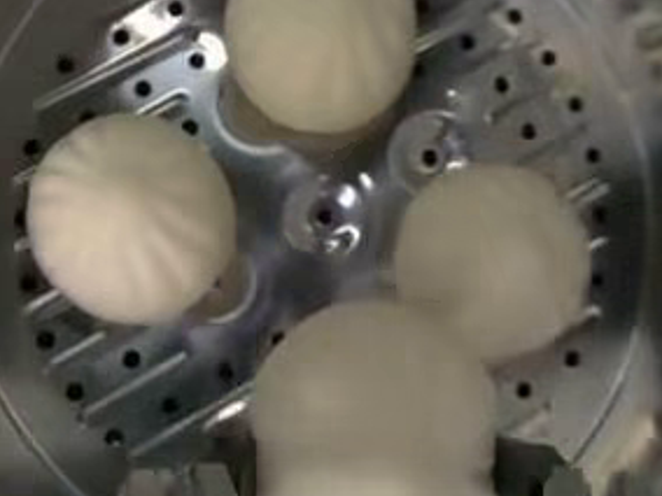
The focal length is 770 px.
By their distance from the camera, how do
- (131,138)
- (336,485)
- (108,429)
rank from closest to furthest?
(336,485) → (131,138) → (108,429)

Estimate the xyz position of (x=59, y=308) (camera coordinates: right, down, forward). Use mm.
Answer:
(-107, 24, 300)

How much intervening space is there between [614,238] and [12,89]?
251 mm

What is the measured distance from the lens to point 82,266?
0.257m

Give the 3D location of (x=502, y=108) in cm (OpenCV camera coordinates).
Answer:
(7.2, -5.9, 32.2)

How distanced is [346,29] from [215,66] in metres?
0.065

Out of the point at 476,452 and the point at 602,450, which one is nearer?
the point at 476,452

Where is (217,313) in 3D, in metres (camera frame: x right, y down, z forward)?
(-0.045, 0.026, 0.305)

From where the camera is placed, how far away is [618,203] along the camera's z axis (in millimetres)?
316

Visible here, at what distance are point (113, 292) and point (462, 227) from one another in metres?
0.126

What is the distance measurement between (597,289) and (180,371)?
6.81 inches

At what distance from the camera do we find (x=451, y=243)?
0.280 m

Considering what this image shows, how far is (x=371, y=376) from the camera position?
228 millimetres

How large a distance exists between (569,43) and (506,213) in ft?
0.318

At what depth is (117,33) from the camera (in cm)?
31.5

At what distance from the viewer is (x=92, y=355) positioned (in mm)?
299

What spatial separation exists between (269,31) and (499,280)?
4.85 inches

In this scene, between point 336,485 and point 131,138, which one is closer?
point 336,485

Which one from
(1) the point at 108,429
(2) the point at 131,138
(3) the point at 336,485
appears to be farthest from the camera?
(1) the point at 108,429

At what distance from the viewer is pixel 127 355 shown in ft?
0.989

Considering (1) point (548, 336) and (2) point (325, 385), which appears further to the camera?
(1) point (548, 336)

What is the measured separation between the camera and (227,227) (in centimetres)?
27.8

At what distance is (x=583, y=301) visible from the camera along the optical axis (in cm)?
31.2
